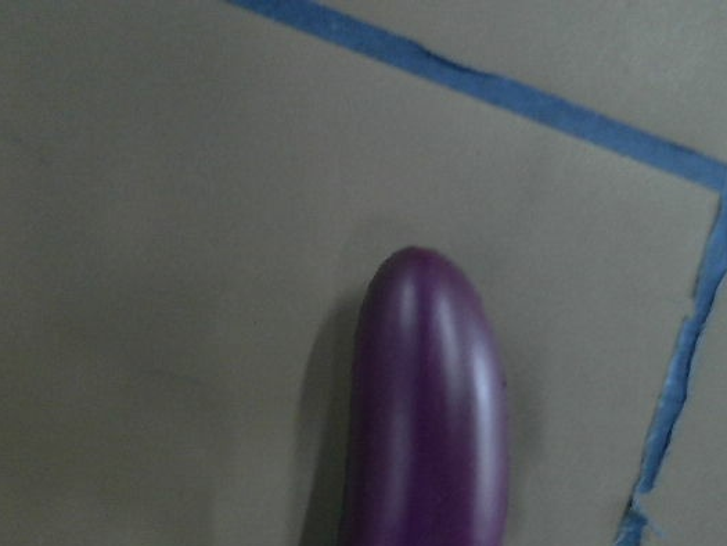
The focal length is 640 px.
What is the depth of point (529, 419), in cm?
20.1
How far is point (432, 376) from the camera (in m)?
0.17
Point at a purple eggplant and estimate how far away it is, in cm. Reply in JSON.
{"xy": [425, 499], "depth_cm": 16.5}
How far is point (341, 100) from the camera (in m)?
0.19
